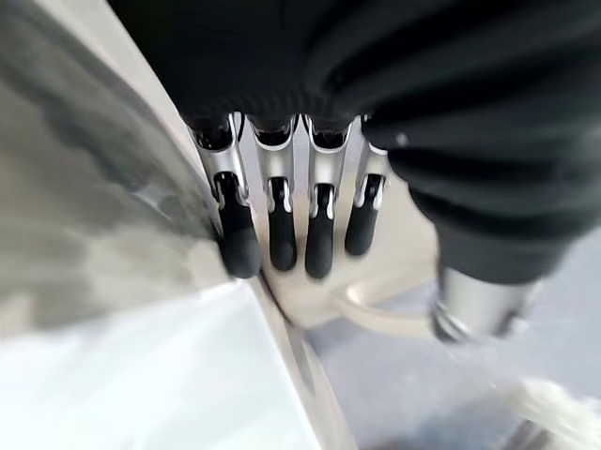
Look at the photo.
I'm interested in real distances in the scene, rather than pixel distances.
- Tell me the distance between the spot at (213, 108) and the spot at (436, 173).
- 2.3 inches.
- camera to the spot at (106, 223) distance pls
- 2.8 inches.
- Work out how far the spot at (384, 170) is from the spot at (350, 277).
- 2.9 inches.
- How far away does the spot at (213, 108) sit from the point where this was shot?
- 3.1 inches.
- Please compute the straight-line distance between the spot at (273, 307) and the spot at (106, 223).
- 4.7 inches.
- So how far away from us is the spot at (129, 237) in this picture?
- 3.1 inches.
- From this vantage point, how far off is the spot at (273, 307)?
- 7.0 inches.
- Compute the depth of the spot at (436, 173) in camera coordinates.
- 2.5 inches.
